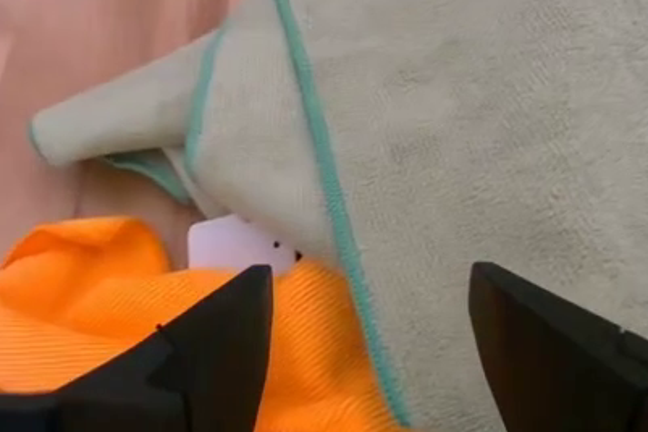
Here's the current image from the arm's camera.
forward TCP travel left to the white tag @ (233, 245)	10.1 centimetres
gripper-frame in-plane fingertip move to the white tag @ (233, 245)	4.7 centimetres left, 4.0 centimetres down
